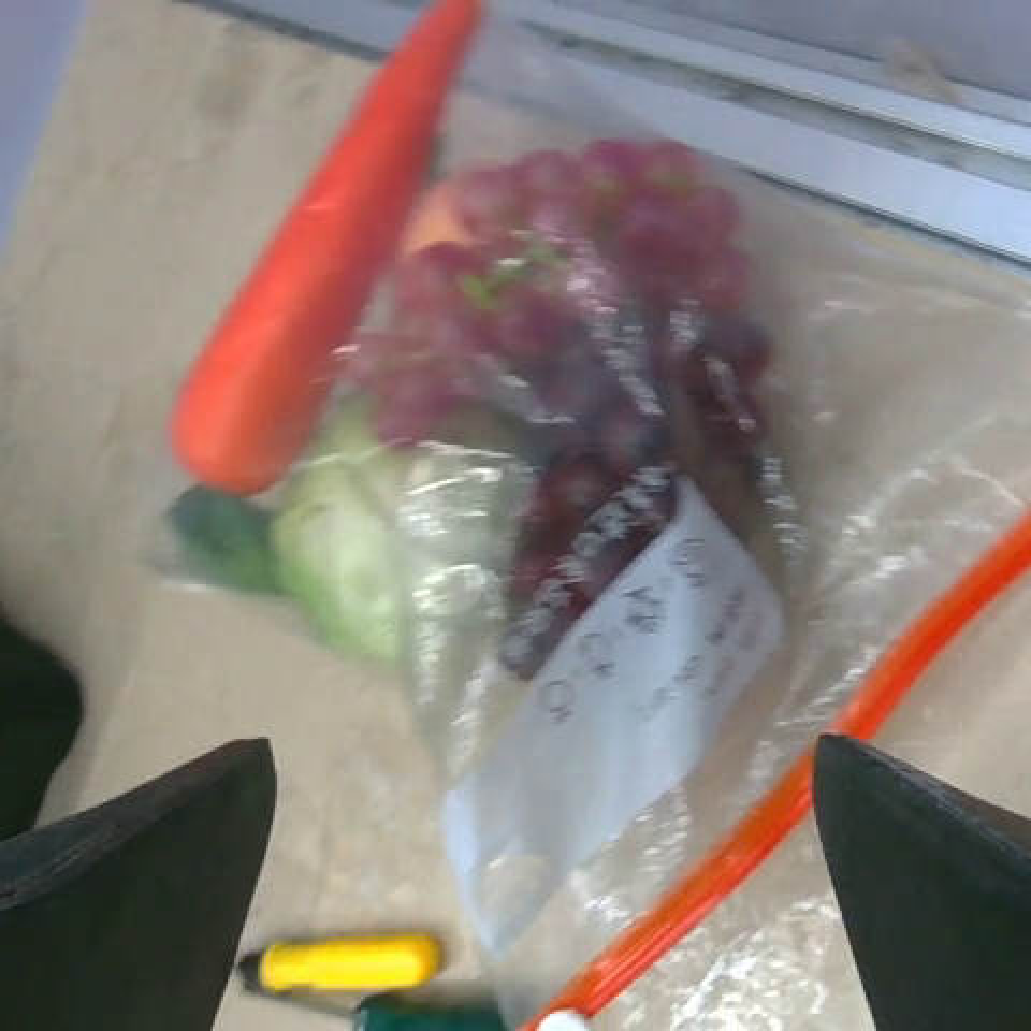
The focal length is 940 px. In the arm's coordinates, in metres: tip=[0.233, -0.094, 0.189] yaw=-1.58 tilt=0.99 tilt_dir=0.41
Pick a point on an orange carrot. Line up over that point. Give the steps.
Orange carrot: pixel (256, 385)
Going straight down, the gripper lands at: (831, 702)
Error right in the picture ≈ -0.144 m
Error up in the picture ≈ 0.100 m
Picture right, in the arm's axes = (cos(yaw), sin(yaw)) = (cos(-1.58), sin(-1.58)) = (-0.009, -1.000)
Picture up, in the arm's axes = (-sin(yaw), cos(yaw)) = (1.000, -0.009)
Move = error right * picture right + error up * picture up = -0.144 * (-0.009, -1.000) + 0.100 * (1.000, -0.009) = (0.101, 0.143) m
Goal = tip + move = (0.233, -0.094) + (0.101, 0.143) = (0.334, 0.049) m
Distance to move = sqrt(0.101^2 + 0.143^2) = 0.175 m
Lined up before the move (within 0.02 m)? 0.175 >= 0.02, so no
